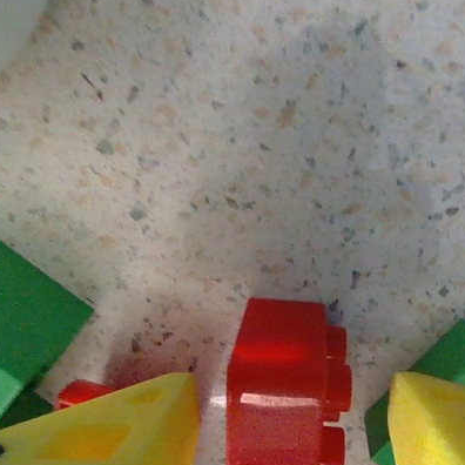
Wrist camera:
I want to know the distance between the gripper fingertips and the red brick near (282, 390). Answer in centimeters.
0.4 cm away.

